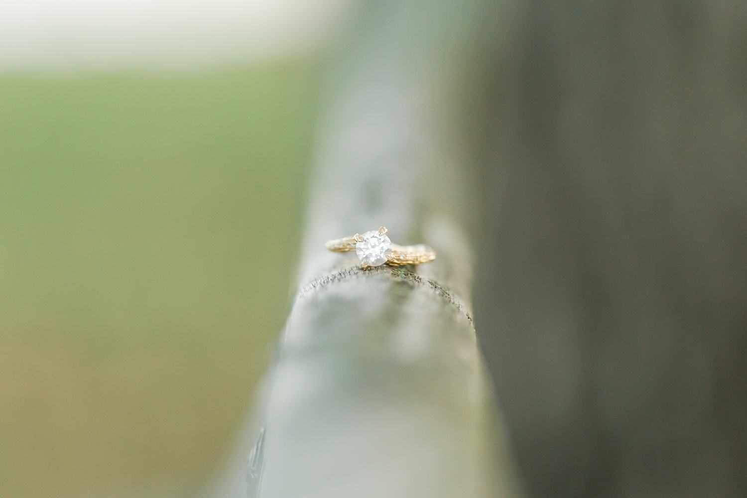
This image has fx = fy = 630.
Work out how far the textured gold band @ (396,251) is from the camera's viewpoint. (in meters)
It's roughly 0.109m from the lens.
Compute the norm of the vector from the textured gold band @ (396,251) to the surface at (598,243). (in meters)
They're about 0.036m apart.
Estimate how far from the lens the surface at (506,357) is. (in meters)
Around 0.110m.
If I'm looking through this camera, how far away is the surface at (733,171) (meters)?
About 0.110m from the camera.
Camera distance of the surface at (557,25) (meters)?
0.124m or so.
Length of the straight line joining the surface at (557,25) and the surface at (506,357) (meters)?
Looks like 0.066m.
